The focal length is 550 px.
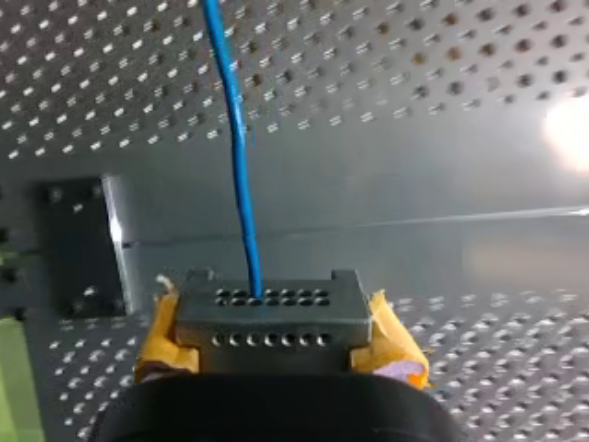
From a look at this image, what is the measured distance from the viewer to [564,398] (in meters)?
0.372

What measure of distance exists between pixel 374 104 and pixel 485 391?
0.665 ft

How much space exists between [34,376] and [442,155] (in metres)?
0.327

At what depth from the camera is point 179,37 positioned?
34.8 cm

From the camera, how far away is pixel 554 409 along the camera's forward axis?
0.374m

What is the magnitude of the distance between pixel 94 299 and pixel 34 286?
0.047 meters

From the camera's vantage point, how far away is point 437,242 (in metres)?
0.360

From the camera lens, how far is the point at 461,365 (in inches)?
14.69

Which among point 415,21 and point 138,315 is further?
point 138,315

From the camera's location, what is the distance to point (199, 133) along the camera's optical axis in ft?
1.177

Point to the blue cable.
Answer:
(238,139)

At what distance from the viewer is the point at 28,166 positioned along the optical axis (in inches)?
14.59

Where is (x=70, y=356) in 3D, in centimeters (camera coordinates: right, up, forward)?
(-16.3, -9.9, 39.4)

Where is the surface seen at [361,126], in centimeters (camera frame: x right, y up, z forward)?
(4.2, 5.9, 35.1)

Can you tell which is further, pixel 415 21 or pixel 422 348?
pixel 422 348

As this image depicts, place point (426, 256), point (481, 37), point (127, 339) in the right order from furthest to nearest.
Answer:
1. point (127, 339)
2. point (426, 256)
3. point (481, 37)

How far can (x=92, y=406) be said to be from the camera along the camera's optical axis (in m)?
0.399

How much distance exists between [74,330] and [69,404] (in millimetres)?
59
